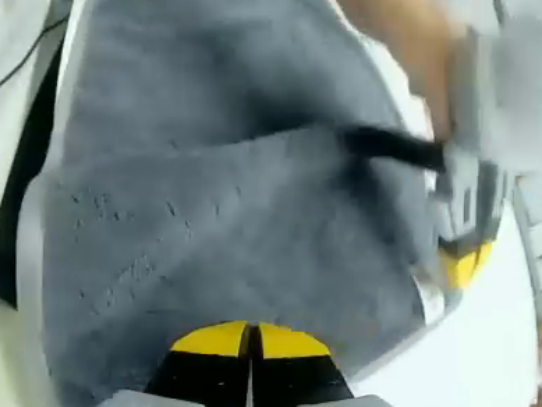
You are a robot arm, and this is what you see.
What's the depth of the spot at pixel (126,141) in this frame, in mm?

127 mm

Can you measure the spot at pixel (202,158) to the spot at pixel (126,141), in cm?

4.1 cm

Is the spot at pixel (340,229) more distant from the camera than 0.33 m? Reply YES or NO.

NO

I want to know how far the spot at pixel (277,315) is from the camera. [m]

0.141 m

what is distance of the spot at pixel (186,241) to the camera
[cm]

12.9 cm

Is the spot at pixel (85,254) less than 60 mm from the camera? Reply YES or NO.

NO

